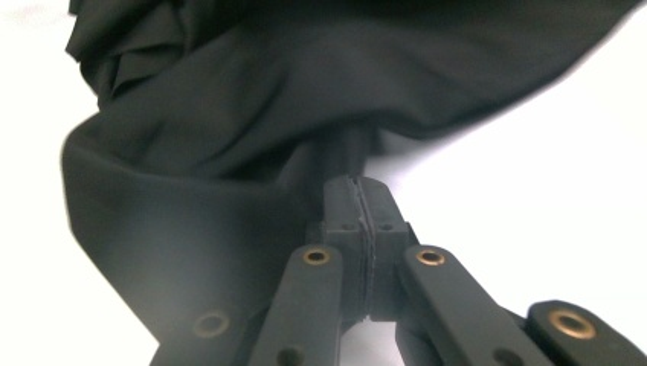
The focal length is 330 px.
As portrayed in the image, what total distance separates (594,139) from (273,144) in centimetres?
13.9

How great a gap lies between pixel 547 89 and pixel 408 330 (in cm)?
13.3

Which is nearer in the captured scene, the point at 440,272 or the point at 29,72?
the point at 440,272

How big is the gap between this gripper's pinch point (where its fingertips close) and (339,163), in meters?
0.02

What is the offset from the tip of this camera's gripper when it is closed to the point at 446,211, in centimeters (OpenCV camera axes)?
(3.8, 0.4, 1.3)

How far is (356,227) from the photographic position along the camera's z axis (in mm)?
78

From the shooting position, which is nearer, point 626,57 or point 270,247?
point 270,247

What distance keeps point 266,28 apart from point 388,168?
102 millimetres

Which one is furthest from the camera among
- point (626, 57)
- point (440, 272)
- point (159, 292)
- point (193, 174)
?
point (626, 57)

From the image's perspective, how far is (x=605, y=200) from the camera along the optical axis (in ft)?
0.43

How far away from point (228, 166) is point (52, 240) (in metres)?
0.08

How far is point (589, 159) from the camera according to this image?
0.14 meters

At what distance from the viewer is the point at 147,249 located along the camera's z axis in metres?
0.12

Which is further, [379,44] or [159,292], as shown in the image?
[379,44]

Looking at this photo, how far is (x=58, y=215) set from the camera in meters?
0.14

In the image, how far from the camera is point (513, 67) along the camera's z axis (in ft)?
0.50

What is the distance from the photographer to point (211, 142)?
0.14 m

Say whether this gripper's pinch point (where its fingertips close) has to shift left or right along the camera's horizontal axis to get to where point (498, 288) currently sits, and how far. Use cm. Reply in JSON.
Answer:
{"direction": "right", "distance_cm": 5.1}

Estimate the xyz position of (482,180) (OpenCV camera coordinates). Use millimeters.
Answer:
(63, -1, 130)

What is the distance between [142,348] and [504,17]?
211mm

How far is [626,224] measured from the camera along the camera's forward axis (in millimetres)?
126

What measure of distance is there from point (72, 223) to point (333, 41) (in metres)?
0.14

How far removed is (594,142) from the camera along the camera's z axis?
14.3 centimetres

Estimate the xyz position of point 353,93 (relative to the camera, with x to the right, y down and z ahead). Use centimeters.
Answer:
(1.3, -3.8, 14.0)

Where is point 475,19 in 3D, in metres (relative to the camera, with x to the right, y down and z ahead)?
(0.078, -0.084, 0.169)

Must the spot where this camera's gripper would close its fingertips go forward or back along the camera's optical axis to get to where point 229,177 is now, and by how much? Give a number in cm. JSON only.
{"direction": "forward", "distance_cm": 2.3}

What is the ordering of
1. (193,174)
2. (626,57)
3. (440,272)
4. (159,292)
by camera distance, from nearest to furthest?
(440,272) < (159,292) < (193,174) < (626,57)
